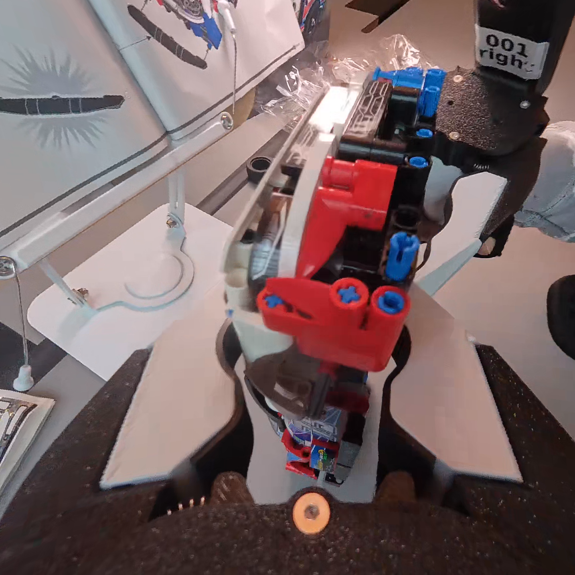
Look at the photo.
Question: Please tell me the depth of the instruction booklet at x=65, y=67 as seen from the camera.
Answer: 21.0 cm.

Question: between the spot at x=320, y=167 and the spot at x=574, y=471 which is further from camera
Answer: The spot at x=320, y=167.

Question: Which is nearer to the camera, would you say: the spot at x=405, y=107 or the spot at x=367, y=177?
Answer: The spot at x=367, y=177.

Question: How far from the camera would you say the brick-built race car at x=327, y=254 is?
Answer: 7.7 cm.

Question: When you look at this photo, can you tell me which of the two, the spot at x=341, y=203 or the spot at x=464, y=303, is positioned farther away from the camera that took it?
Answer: The spot at x=464, y=303.

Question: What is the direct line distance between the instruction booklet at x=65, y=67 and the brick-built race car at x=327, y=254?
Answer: 22.3 cm.

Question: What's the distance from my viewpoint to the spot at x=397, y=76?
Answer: 15.1 cm.

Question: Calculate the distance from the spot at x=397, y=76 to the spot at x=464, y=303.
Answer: 29.5 cm.

